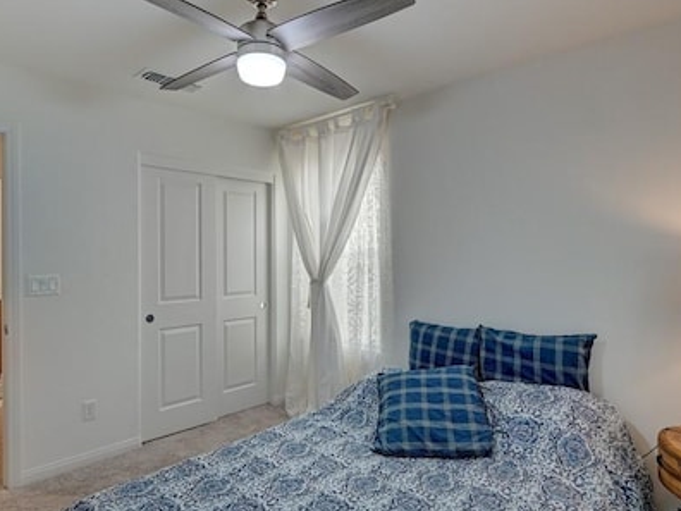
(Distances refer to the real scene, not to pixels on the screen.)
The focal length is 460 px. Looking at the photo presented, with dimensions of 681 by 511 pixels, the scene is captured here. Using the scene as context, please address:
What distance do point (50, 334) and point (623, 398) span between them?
3.29m

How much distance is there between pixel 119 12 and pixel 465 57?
1.80 metres

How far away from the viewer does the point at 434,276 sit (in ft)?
10.2

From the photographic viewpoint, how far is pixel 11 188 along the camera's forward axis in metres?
2.63

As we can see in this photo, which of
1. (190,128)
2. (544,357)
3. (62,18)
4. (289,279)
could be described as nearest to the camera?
(62,18)

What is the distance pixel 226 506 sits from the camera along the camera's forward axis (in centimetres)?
159

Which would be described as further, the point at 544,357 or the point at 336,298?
the point at 336,298

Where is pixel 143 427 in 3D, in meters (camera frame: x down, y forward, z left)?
(1.26, 3.28, 1.45)

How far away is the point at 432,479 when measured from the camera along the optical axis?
1816 millimetres

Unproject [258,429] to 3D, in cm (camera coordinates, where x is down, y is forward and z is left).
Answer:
(136, 355, 65)

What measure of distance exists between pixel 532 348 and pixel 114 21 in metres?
2.68

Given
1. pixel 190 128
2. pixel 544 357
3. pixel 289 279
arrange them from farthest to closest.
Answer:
1. pixel 289 279
2. pixel 190 128
3. pixel 544 357

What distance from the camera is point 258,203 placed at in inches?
160

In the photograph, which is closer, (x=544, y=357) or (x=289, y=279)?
(x=544, y=357)

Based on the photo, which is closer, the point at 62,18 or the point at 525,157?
the point at 62,18

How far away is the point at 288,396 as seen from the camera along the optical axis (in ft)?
12.9

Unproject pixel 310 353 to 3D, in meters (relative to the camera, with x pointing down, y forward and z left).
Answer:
(0.79, 3.68, 0.25)

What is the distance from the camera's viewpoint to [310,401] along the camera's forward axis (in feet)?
12.1

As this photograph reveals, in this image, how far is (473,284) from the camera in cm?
291

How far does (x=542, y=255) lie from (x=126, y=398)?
288cm

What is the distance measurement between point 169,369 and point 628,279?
306 cm

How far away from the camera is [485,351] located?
2662 mm

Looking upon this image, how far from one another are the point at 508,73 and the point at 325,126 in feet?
4.61
